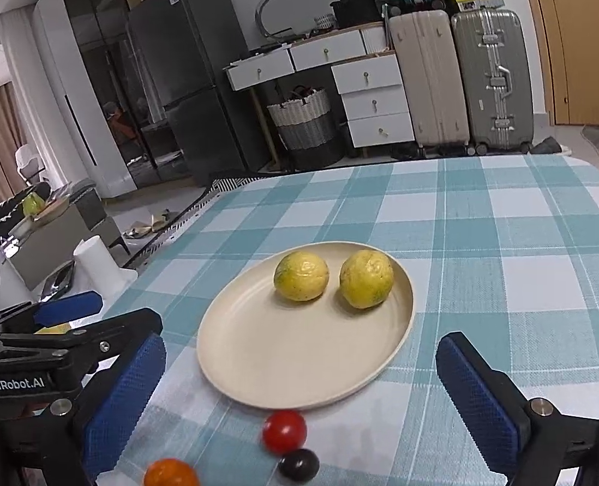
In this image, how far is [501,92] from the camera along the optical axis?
1243mm

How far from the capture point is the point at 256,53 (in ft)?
5.522

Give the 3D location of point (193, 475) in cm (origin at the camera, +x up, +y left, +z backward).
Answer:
(-15.7, 7.2, -17.9)

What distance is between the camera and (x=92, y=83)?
7.499 feet

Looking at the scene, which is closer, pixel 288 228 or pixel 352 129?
pixel 288 228

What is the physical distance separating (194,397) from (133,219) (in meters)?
2.367

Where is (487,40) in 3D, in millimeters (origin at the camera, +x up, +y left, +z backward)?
(913, -843, -1129)

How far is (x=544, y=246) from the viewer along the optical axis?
10.86 inches

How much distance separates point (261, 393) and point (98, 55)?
2.991m

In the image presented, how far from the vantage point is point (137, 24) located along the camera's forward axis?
1714mm

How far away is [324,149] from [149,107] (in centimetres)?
148.0

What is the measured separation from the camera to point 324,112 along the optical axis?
178.5cm

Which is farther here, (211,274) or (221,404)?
(211,274)

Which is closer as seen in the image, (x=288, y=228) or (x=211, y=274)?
(x=211, y=274)

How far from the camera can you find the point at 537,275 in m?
0.251

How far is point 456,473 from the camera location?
149 millimetres

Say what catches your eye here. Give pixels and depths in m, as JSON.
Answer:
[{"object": "cream plate", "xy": [286, 358], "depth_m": 0.270}, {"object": "desk", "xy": [531, 249], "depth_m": 0.280}]

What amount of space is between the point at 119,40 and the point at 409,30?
6.887ft
